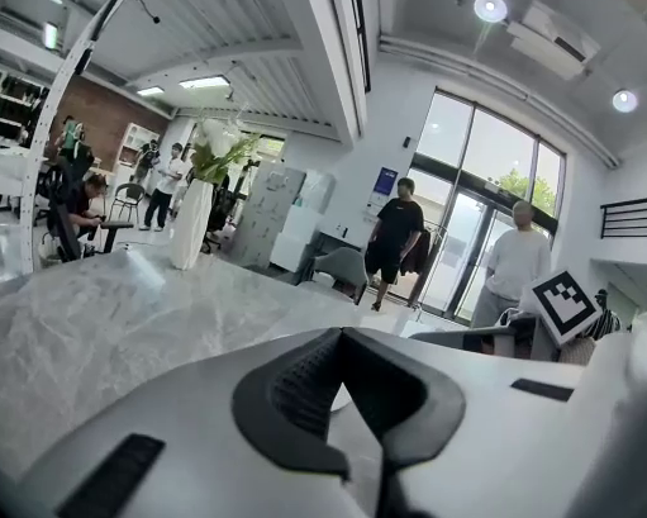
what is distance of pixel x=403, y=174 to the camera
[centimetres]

293.3 centimetres

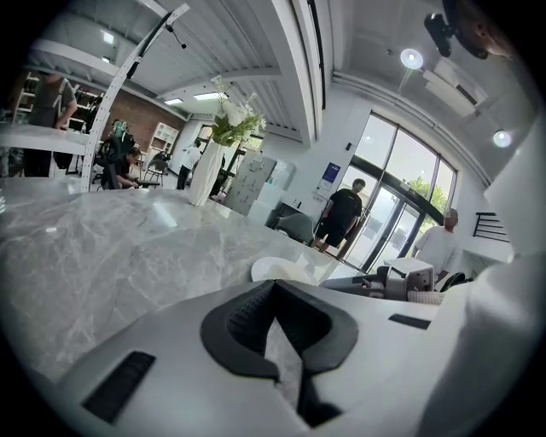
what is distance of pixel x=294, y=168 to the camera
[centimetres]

306.3 centimetres

